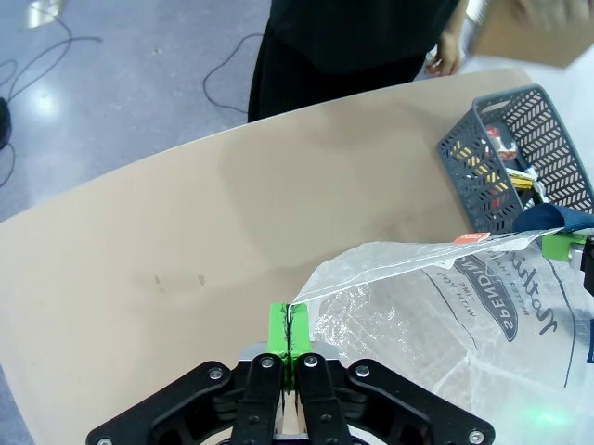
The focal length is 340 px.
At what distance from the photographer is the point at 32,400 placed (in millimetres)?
339

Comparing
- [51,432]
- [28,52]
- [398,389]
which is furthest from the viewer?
[28,52]

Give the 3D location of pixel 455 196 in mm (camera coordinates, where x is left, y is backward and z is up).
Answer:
(-235, -461, 46)

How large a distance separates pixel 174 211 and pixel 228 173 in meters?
0.090

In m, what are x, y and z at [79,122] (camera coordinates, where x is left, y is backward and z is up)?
(1.062, -1.357, 0.511)

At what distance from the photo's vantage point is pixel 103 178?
1.389 ft

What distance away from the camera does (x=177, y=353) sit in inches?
15.40

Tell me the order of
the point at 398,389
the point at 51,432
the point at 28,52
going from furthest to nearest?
the point at 28,52, the point at 51,432, the point at 398,389

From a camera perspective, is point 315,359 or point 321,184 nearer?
point 315,359

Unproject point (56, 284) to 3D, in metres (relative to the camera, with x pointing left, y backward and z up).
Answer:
(0.336, -0.383, -0.079)

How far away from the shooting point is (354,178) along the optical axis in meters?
0.477

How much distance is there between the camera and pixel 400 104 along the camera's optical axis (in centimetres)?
51.9

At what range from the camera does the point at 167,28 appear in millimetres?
1532

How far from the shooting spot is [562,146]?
36.5 centimetres

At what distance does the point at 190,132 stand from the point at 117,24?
0.940 m

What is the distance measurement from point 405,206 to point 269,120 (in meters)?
0.234

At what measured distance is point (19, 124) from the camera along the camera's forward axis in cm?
131.1

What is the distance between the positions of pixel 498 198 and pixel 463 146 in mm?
75

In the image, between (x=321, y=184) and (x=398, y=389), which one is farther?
(x=321, y=184)

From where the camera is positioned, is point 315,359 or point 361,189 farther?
point 361,189

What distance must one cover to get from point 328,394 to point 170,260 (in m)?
0.372

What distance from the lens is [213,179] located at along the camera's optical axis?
447 mm

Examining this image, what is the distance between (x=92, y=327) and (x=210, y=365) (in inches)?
15.08
